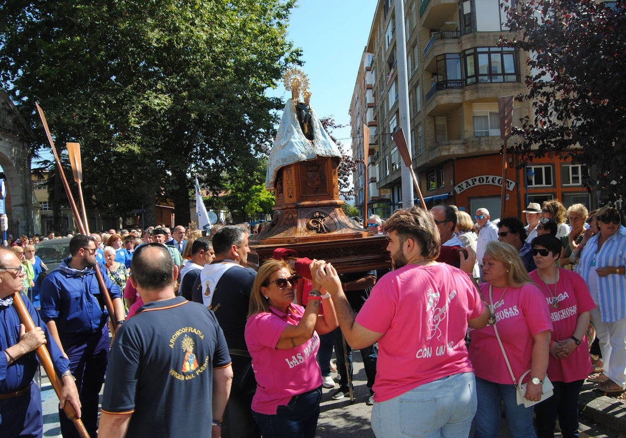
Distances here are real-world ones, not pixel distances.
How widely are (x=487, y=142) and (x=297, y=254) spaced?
22.4 meters

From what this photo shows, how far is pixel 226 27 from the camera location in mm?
20391

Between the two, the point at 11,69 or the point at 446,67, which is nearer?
the point at 11,69

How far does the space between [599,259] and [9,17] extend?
2167 cm

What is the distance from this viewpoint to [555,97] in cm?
518

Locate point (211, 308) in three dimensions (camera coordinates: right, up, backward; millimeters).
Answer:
(-735, -647, -3434)

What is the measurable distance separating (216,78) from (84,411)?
17430mm

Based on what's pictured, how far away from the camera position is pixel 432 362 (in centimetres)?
236

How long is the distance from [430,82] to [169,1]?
15.1 m

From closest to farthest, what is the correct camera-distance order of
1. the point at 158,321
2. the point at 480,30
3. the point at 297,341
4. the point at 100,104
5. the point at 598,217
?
1. the point at 158,321
2. the point at 297,341
3. the point at 598,217
4. the point at 100,104
5. the point at 480,30

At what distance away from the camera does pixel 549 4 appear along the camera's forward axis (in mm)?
4605

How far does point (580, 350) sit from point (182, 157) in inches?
740

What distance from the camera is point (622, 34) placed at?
3848 millimetres

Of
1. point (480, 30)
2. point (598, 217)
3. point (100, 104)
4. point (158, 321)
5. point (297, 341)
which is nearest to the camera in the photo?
point (158, 321)

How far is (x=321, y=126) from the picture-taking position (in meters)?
5.05

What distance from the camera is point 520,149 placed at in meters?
5.73

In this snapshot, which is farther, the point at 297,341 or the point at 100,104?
the point at 100,104

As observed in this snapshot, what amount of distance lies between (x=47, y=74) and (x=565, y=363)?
63.0 ft

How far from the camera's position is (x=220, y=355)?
2572mm

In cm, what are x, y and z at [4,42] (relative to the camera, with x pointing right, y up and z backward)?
(-1240, 710, -1903)

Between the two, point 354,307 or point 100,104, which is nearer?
point 354,307

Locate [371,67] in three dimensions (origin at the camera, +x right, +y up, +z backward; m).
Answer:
(6.68, 17.28, -53.94)

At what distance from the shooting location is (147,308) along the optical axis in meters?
2.27
